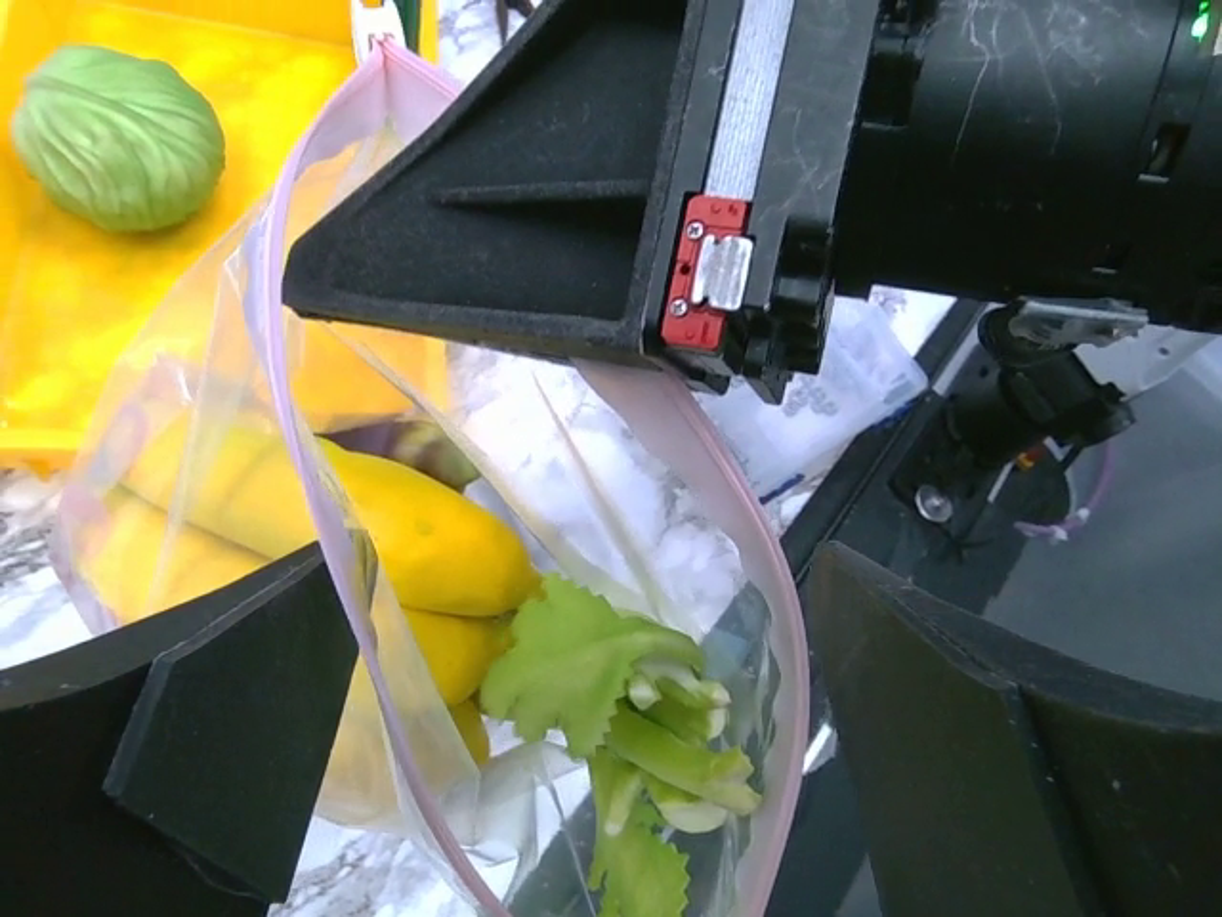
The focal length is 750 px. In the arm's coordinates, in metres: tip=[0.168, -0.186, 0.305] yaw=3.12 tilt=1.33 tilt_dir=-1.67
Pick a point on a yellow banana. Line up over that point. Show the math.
Yellow banana: at (451, 558)
Going straight down, the gripper lands at: (443, 724)
Offset right in the picture ≈ -0.025 m
Offset up in the picture ≈ 0.004 m
Picture right, in the arm's axes = (cos(yaw), sin(yaw)) = (cos(3.12), sin(3.12)) = (-1.000, 0.022)
Picture up, in the arm's axes = (-sin(yaw), cos(yaw)) = (-0.022, -1.000)
Move = offset right × picture right + offset up × picture up = -0.025 × (-1.000, 0.022) + 0.004 × (-0.022, -1.000) = (0.025, -0.005) m
New position = tip + move = (0.168, -0.186) + (0.025, -0.005) = (0.193, -0.191) m
Distance to move = √(0.025² + (-0.005)²) = 0.025 m
Lined up before moving (within 0.02 m)? 0.025 ≥ 0.02, so no
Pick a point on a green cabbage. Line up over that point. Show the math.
Green cabbage: at (121, 142)
Going straight down, the gripper lands at: (443, 724)
Offset right in the picture ≈ -0.201 m
Offset up in the picture ≈ 0.274 m
Picture right, in the arm's axes = (cos(yaw), sin(yaw)) = (cos(3.12), sin(3.12)) = (-1.000, 0.022)
Picture up, in the arm's axes = (-sin(yaw), cos(yaw)) = (-0.022, -1.000)
Move = offset right × picture right + offset up × picture up = -0.201 × (-1.000, 0.022) + 0.274 × (-0.022, -1.000) = (0.195, -0.278) m
New position = tip + move = (0.168, -0.186) + (0.195, -0.278) = (0.363, -0.464) m
Distance to move = √(0.195² + (-0.278)²) = 0.340 m
Lined up before moving (within 0.02 m)? 0.340 ≥ 0.02, so no
